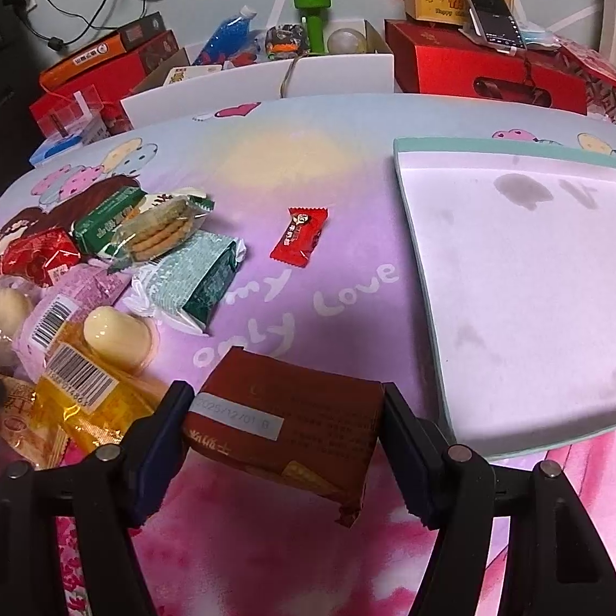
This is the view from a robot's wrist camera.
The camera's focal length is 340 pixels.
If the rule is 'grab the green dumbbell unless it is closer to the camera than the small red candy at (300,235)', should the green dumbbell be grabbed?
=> yes
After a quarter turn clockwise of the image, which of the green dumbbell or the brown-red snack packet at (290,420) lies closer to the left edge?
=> the brown-red snack packet
